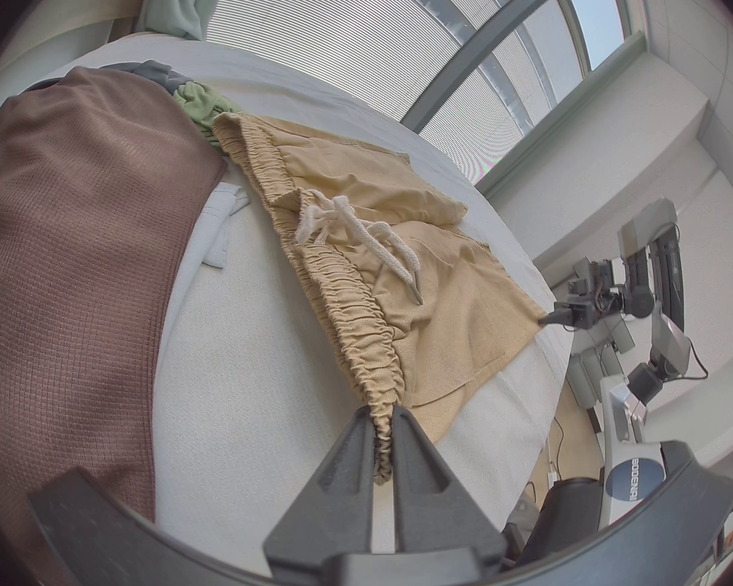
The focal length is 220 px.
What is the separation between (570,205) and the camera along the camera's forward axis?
135.5 centimetres

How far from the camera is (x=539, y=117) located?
123.8cm

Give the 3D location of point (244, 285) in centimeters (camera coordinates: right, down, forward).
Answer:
(-8.0, -0.5, 13.5)

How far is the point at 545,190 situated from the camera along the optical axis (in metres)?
1.488

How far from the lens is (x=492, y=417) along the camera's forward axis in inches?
7.42

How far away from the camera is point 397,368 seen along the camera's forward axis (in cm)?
9.3

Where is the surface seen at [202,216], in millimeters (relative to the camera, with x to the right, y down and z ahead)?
(-112, -52, 127)

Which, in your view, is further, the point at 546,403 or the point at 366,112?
the point at 366,112

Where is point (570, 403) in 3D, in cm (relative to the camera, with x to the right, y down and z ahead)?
(195.2, 106.6, 147.8)

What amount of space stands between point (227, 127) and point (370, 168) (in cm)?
21.0

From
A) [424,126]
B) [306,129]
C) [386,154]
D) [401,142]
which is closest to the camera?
[306,129]

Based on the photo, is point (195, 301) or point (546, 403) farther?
point (546, 403)

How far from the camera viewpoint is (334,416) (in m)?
0.119

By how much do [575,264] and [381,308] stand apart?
8.897ft

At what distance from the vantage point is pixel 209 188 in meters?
0.140

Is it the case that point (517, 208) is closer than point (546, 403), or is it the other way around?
point (546, 403)

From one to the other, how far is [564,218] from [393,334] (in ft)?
7.298

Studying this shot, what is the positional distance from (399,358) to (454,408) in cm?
9.9

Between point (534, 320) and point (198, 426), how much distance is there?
0.492 m

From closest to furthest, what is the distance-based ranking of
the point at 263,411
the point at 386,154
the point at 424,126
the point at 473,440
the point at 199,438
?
1. the point at 199,438
2. the point at 263,411
3. the point at 473,440
4. the point at 386,154
5. the point at 424,126

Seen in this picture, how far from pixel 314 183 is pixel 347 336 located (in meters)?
0.155

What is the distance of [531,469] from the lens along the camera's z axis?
0.589ft

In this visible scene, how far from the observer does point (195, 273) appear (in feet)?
0.371
